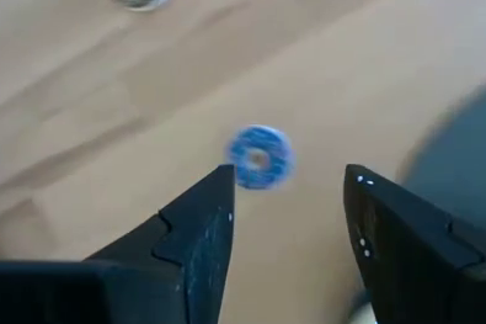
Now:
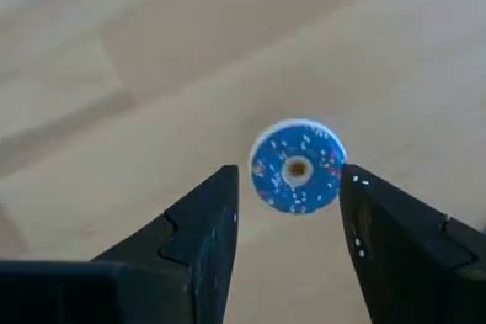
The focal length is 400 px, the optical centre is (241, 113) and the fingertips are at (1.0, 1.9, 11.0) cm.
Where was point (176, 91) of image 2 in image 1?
[172, 115]
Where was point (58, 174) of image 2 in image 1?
[85, 182]
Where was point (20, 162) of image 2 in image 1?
[57, 175]
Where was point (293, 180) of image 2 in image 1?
[258, 161]
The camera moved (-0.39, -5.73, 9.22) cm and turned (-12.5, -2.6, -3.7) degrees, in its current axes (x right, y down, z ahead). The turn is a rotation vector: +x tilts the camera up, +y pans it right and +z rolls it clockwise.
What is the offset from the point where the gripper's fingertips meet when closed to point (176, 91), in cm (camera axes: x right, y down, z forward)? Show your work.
Match in image 1: (172, 115)
Lens distortion: small
With the camera's turn undone = (172, 115) rotated by (12.5, 2.6, 3.7) degrees = (192, 23)
Disparity in y = 23 - 91 = -68 px
Pixels from centre = 23 - 113 = -90 px
Depth = (focal length * move down - pixels from centre * move ahead) / disparity = (400 * (-5.73) - (-90) * 9.22) / (-68) = (-2292 - (-829.8)) / (-68) = -1462.2 / (-68) = 21.5 cm
Right of the camera = (x - centre x) * depth / focal length = (176 - 241) * 21.5 / 400 = -3.5 cm
Down from the camera = (y - centre y) * depth / focal length = (91 - 113) * 21.5 / 400 = -1.2 cm
From the fingertips = (right, down, depth) - fingertips = (-3.5, -1.2, 21.5) - (1.0, 1.9, 11.0) = (-4.5, -3.1, 10.5) cm
Is that point where the fingertips would close? no
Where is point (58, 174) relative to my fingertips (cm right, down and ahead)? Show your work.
Match in image 1: (85, 182)
Lens distortion: small
With the camera's turn undone = (85, 182) rotated by (12.5, 2.6, 3.7) degrees = (106, 84)
Disparity in y = 84 - 174 = -90 px
Pixels from centre = 84 - 113 = -29 px
Depth = (focal length * move down - pixels from centre * move ahead) / disparity = (400 * (-5.73) - (-29) * 9.22) / (-90) = (-2292 - (-267.38)) / (-90) = -2024.62 / (-90) = 22.5 cm
Right of the camera = (x - centre x) * depth / focal length = (58 - 241) * 22.5 / 400 = -10.3 cm
Down from the camera = (y - centre y) * depth / focal length = (174 - 113) * 22.5 / 400 = 3.4 cm
From the fingertips = (right, down, depth) - fingertips = (-10.3, 3.4, 22.5) - (1.0, 1.9, 11.0) = (-11.3, 1.5, 11.5) cm
Is that point where the fingertips would close? no
